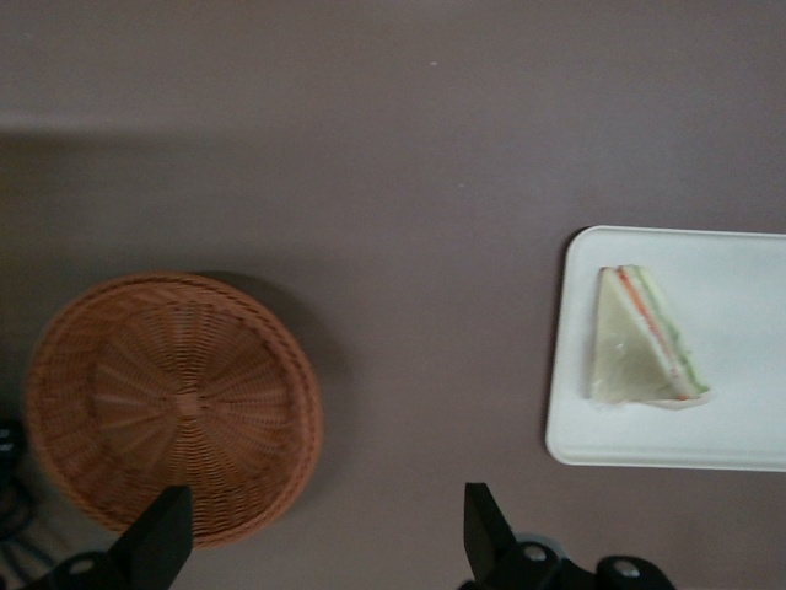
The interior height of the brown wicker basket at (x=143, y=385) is 4.2 cm.
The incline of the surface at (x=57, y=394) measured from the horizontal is 51 degrees.
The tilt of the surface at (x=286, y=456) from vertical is 39 degrees.
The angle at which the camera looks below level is 81 degrees.
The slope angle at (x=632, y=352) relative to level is 83 degrees.
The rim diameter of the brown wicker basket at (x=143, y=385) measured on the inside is 27.3 cm.
